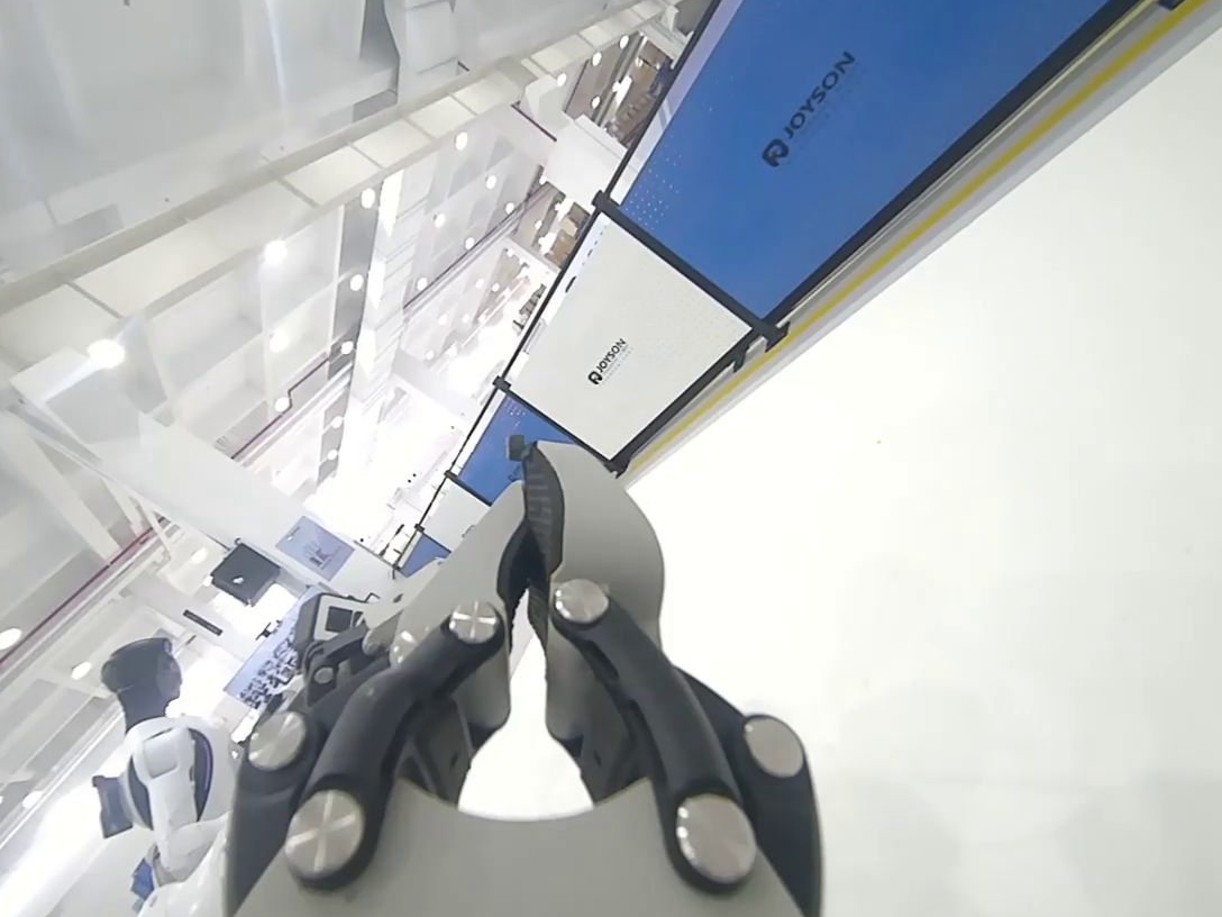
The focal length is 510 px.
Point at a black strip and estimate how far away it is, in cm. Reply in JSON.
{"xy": [607, 205], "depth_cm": 224.1}
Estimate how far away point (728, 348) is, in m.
2.456
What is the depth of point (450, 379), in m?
7.732
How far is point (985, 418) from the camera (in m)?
0.278
